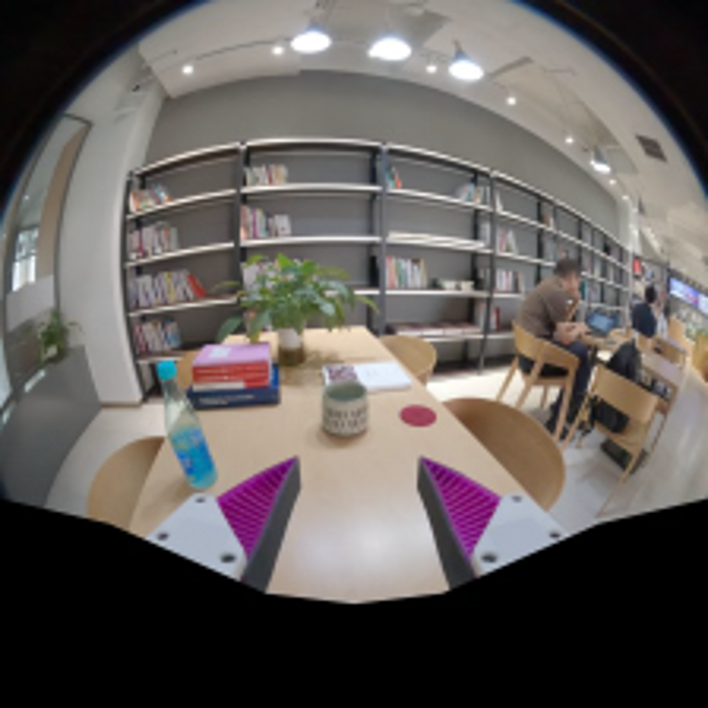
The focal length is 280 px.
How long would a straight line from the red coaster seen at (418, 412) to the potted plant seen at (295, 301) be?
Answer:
I'd say 437 millimeters.
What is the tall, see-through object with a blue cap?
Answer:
A bottle
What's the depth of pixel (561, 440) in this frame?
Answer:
The camera is 1557 millimeters from pixel (561, 440).
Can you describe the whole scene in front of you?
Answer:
I'm facing a light wooden table in a room that looks like a library or reading café, with several items set out on the tabletop. Dark-framed shelves holding books line the grey wall behind it. To the right, people are sitting at other tables under bright ceiling lights.
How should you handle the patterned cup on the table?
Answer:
Grip it gently around its sides and keep it upright in case there is liquid inside.
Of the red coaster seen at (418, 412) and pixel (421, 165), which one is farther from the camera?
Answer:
Pixel (421, 165), I'd say.
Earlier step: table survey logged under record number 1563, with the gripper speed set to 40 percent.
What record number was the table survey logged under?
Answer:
The table survey was logged under record number 1563.
